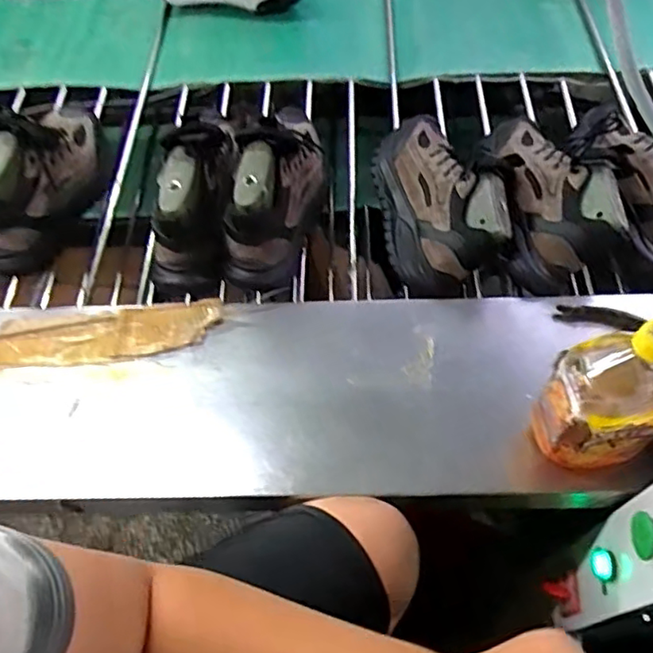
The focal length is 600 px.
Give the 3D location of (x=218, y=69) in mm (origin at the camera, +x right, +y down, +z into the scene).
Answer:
(-190, -451, 1058)

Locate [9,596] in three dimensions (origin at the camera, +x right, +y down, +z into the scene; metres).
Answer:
(-0.164, 0.140, 0.311)

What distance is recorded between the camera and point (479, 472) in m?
0.616

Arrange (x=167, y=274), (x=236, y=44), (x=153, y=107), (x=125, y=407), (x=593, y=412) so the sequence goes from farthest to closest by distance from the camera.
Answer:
(x=153, y=107) → (x=236, y=44) → (x=167, y=274) → (x=125, y=407) → (x=593, y=412)

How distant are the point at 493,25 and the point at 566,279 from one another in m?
0.749

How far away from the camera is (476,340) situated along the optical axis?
725 millimetres

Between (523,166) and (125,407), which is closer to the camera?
(125,407)

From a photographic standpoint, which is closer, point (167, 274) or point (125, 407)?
point (125, 407)

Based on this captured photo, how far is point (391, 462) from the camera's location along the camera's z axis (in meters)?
0.628

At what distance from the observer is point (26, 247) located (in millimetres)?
816

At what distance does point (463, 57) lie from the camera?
123.6 cm

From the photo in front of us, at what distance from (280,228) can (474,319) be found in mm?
266

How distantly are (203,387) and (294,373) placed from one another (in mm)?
106

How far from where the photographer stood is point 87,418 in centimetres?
69.1

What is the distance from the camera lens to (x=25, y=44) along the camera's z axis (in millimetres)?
1225

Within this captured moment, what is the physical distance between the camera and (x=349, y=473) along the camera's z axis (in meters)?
0.629

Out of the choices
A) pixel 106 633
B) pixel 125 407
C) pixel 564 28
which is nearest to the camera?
pixel 106 633

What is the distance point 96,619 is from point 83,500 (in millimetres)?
255

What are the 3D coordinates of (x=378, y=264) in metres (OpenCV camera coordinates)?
(0.129, -0.153, 1.500)

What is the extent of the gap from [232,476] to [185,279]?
0.271m

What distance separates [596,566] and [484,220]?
406 mm

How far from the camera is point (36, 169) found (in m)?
0.815
